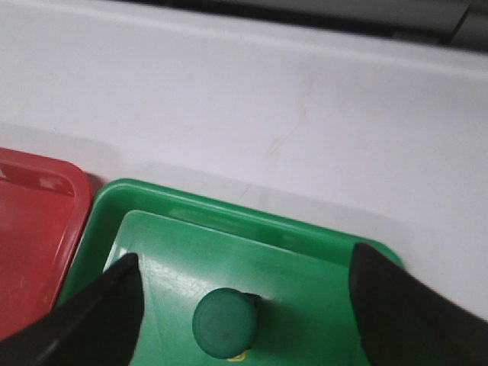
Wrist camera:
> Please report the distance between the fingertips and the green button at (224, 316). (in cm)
About 11.4 cm
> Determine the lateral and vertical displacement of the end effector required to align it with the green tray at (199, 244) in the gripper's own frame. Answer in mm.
39 mm to the left, 92 mm down
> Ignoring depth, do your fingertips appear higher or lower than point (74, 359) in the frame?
Higher
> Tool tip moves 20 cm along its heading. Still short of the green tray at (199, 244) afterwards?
No
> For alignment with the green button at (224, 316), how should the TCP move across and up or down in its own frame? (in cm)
1.3 cm to the left, 8.3 cm down
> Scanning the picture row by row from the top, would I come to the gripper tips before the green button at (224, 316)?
Yes
